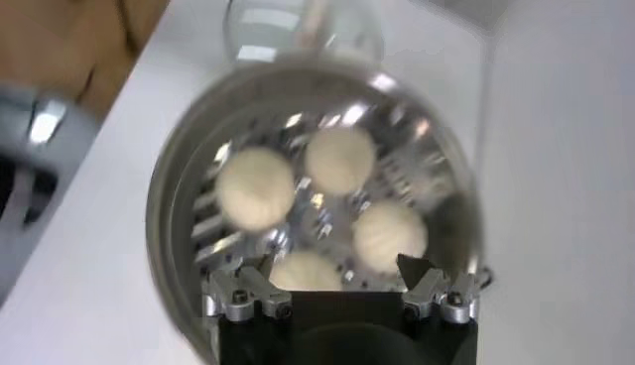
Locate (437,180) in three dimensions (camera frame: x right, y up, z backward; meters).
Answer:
(0.122, 0.007, -0.347)

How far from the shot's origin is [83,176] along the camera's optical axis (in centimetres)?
42.5

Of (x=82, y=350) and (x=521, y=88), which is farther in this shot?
(x=521, y=88)

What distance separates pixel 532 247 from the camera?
59.2cm

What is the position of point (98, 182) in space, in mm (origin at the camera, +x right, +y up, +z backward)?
(-291, 6, -427)

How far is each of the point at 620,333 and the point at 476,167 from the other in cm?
39.2

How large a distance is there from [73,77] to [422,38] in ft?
3.856

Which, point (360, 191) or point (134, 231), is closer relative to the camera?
point (360, 191)

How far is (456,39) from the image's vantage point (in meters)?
0.695

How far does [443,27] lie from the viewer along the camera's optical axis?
0.693 meters

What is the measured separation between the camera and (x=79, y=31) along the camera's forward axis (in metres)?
1.190

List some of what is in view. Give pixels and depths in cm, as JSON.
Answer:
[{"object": "buns", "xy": [337, 160], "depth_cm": 33.2}]

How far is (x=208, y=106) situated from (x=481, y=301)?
509 mm

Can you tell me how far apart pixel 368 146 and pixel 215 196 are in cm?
16.1

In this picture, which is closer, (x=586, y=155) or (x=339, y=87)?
(x=339, y=87)

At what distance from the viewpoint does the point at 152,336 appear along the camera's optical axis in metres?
0.398

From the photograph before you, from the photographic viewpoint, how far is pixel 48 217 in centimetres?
80.8

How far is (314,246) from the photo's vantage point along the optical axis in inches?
13.06
